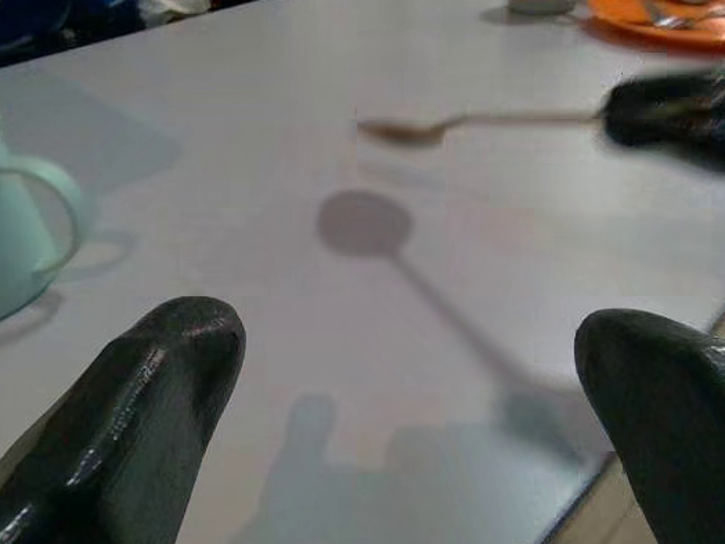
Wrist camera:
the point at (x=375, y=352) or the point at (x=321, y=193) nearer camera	The point at (x=375, y=352)
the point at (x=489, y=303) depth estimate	240 mm
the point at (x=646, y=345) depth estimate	83 mm
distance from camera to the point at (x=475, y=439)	187 mm
